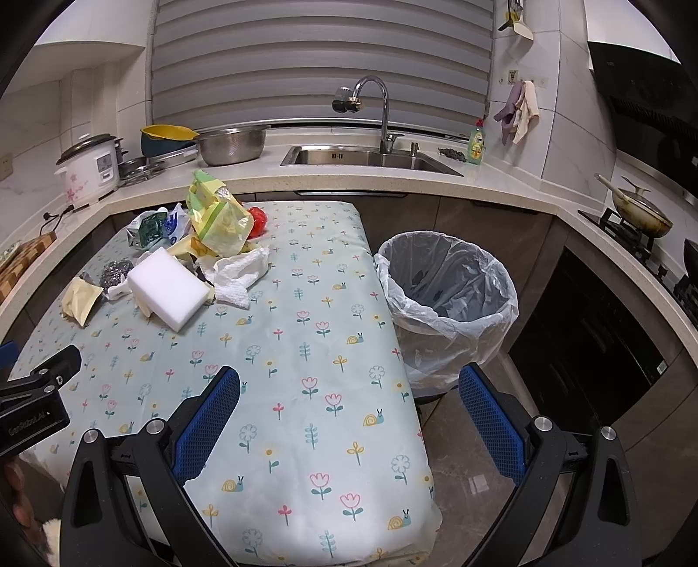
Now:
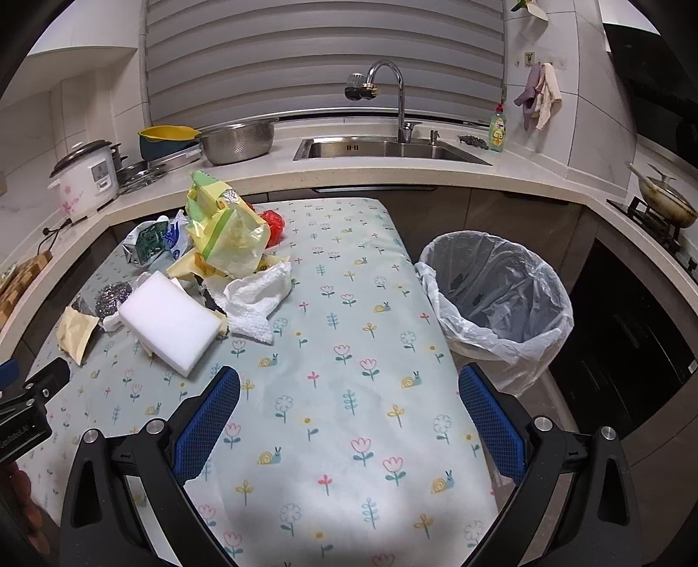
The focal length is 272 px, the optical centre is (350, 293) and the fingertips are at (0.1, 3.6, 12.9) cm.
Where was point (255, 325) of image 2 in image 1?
[236, 293]
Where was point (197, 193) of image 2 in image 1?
[197, 188]
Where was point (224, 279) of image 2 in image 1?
[214, 258]
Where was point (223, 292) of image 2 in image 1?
[213, 267]
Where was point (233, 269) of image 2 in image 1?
[222, 249]
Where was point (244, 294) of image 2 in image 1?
[229, 270]
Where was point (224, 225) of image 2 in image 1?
[217, 214]
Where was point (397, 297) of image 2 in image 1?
[353, 279]
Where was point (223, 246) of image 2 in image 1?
[216, 230]
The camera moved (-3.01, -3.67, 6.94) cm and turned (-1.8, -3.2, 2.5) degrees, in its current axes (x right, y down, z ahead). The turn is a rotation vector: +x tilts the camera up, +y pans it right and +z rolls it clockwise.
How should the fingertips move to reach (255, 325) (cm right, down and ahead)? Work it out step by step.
Match in image 1: (236, 293)
Lens distortion: small
Without the rotation = (236, 293) rotated by (1.8, 3.2, -2.5) degrees = (253, 289)
Disparity in y = 289 - 325 = -36 px
Pixels from centre = 289 - 293 = -4 px
Depth = (focal length * move down - pixels from centre * move ahead) / disparity = (272 * (-3.67) - (-4) * 6.94) / (-36) = (-998.24 - (-27.76)) / (-36) = -970.48 / (-36) = 27.0 cm
Right of the camera: about -10.0 cm
Down from the camera: about 3.4 cm
Offset = (right, down, depth) - fingertips = (-10.0, 3.4, 27.0) - (0.1, 3.6, 12.9) = (-10.1, -0.2, 14.1) cm
Between the fingers? no
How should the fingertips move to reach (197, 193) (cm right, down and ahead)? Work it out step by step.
Match in image 1: (197, 188)
Lens distortion: too large to triangulate
Depth by eye: about 26.1 cm
Right of the camera: about -17.6 cm
Down from the camera: about -11.5 cm
Offset = (right, down, depth) - fingertips = (-17.6, -11.5, 26.1) - (0.1, 3.6, 12.9) = (-17.7, -15.1, 13.2) cm
Between the fingers? no
